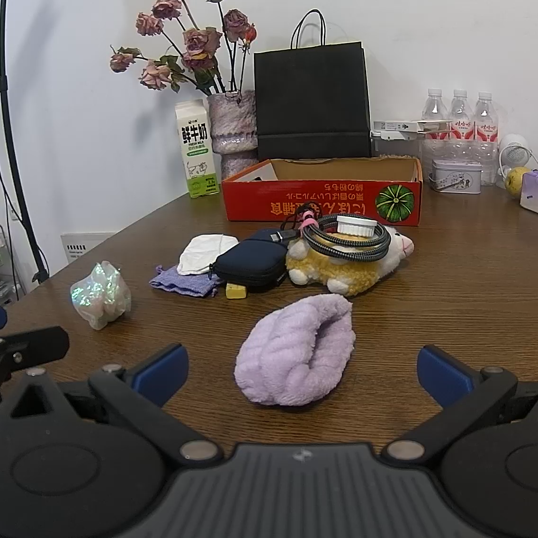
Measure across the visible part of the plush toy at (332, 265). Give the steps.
True size ≈ 12.9 cm
Endpoints: (289, 272), (406, 256)
Apparent size = √((406 − 289)² + (272 − 256)²) = 118 px
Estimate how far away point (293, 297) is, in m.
0.360
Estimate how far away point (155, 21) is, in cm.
61.1
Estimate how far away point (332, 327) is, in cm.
25.0
